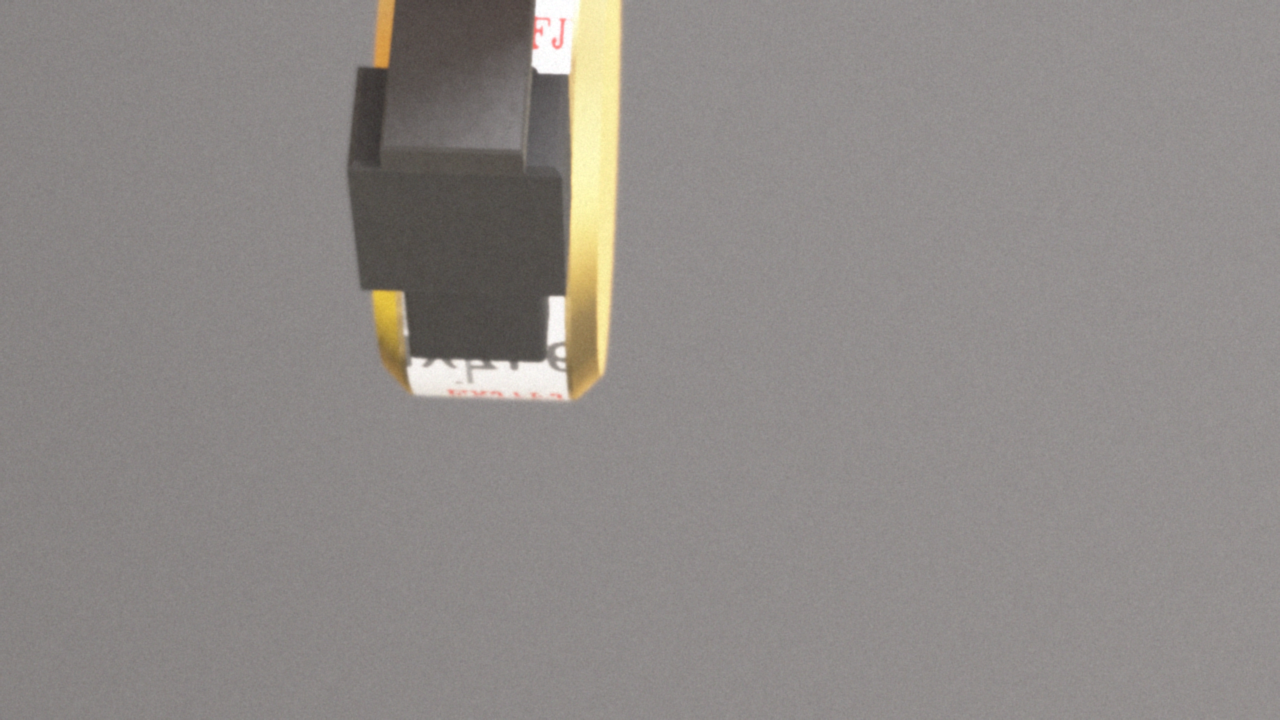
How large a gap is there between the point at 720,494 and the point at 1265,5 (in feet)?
0.69

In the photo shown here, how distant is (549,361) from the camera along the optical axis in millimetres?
570

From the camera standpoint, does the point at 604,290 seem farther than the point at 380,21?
Yes

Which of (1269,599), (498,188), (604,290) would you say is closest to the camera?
(498,188)

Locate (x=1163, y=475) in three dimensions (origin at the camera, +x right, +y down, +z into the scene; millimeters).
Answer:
(126, 28, 872)

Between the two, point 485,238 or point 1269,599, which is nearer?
point 485,238

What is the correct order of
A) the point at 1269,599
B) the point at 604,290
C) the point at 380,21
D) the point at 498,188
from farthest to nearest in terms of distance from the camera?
the point at 1269,599, the point at 604,290, the point at 380,21, the point at 498,188

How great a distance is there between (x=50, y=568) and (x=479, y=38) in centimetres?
39.0

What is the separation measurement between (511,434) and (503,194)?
384 millimetres

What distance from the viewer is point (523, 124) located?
48.9 cm

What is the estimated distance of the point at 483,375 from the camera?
0.58 metres

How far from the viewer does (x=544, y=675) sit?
0.84 metres

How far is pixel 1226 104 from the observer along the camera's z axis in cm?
93.6

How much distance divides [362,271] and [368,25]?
44.3 centimetres

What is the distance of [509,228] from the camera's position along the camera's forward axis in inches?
19.83

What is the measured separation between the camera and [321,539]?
2.827 feet

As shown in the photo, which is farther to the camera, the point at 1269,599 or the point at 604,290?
the point at 1269,599

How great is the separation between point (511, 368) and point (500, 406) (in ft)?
1.02

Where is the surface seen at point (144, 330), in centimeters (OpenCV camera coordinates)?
(-12.2, -0.7, 89.5)

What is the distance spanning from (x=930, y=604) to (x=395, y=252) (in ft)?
1.20

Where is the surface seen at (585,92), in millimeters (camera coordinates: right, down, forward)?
(-8, -41, 551)

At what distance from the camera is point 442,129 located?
0.49 m

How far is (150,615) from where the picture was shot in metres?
0.85
